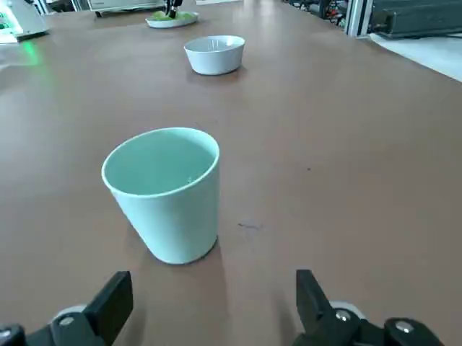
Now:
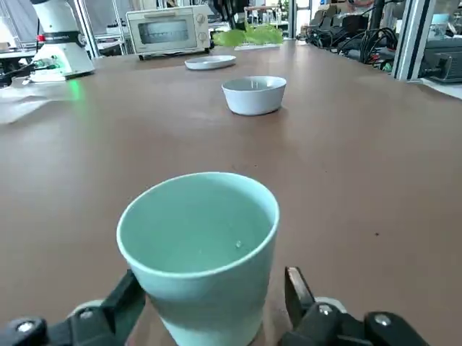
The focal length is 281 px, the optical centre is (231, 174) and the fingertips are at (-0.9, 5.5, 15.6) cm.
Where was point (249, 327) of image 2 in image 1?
[206, 236]
